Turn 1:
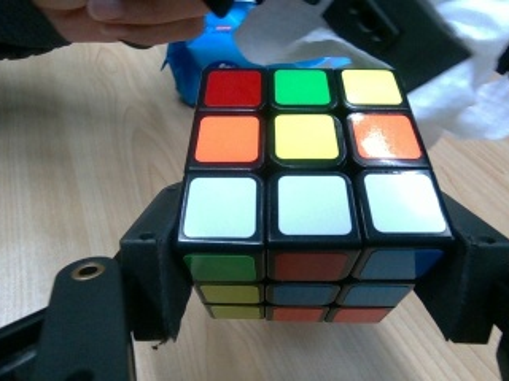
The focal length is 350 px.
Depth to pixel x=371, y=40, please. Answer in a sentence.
Pixel x=371, y=40 has a depth from the camera of 0.099 meters.
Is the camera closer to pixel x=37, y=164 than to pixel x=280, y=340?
no
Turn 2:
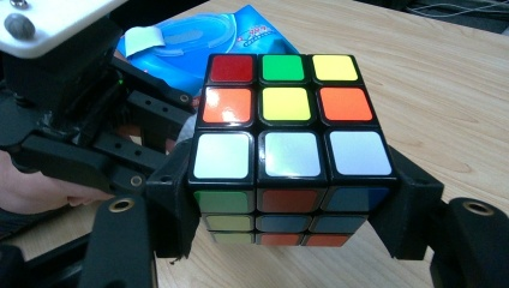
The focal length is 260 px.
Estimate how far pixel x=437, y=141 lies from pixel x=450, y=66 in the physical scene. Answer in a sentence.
The distance from pixel x=450, y=66 to pixel x=437, y=141 is 0.134 meters.
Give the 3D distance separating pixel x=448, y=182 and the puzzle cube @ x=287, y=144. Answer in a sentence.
The direct distance between pixel x=448, y=182 and the puzzle cube @ x=287, y=144 works out to 0.207 meters.
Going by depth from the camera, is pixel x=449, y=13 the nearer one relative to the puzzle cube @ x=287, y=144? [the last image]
no
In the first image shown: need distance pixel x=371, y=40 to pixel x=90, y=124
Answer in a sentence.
The segment joining pixel x=371, y=40 and pixel x=90, y=124 has a length of 0.215 meters.
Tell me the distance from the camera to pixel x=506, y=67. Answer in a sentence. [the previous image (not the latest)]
The distance from the camera to pixel x=506, y=67 is 1.310 meters.
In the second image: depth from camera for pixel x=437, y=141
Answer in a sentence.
Seen from the camera, pixel x=437, y=141 lies at a depth of 0.243 meters.
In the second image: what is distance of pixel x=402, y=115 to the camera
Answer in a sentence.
The camera is separated from pixel x=402, y=115 by 0.269 meters.
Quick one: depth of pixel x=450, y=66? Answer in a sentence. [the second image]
By my estimate, pixel x=450, y=66 is 0.314 meters from the camera.
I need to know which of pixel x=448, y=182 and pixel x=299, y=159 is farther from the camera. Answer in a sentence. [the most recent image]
Of the pair pixel x=448, y=182 and pixel x=299, y=159, the one farther out is pixel x=448, y=182.
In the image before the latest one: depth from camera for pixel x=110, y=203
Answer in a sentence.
The distance from the camera to pixel x=110, y=203 is 0.207 meters.
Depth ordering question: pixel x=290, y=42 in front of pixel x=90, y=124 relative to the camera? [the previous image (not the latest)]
yes
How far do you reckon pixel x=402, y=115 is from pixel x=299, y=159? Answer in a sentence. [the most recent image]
The real-world distance between pixel x=402, y=115 and pixel x=299, y=159 is approximately 0.244 meters.
